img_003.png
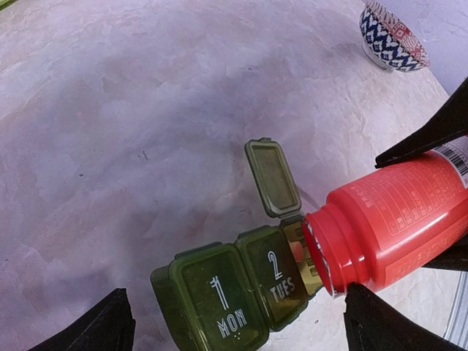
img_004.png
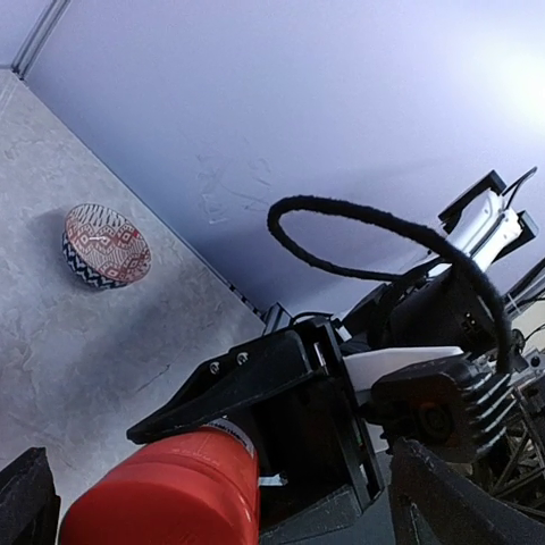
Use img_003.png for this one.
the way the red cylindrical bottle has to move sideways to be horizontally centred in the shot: left.
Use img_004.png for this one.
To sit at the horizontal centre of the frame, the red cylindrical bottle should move right.
